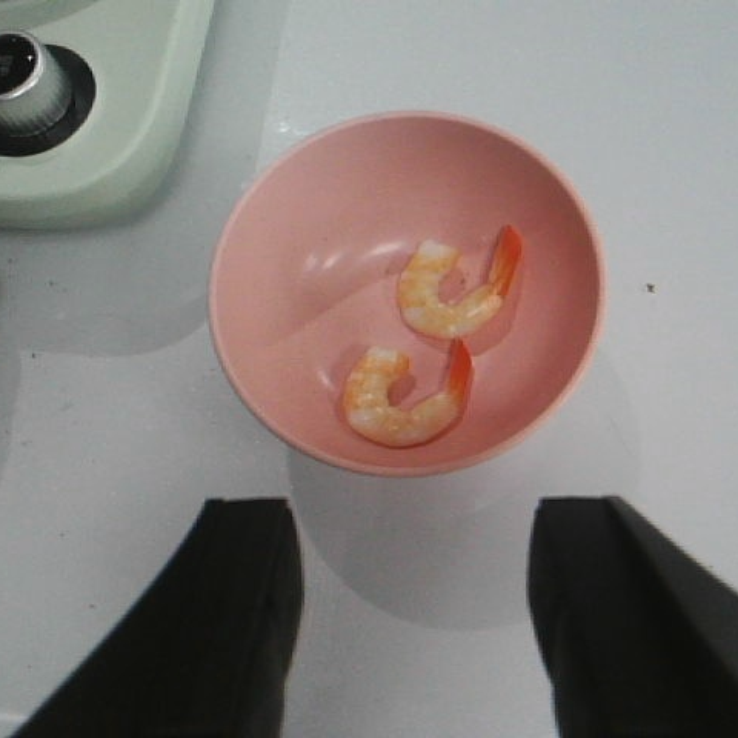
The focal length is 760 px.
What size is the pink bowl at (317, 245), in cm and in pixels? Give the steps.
Physical size ≈ 13.2 cm
Edge pixels: (209, 293), (601, 293)
Size in the image = 601 - 209 = 392 px
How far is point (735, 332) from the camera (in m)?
0.31
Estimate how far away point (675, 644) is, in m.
0.08
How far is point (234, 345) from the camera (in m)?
0.26
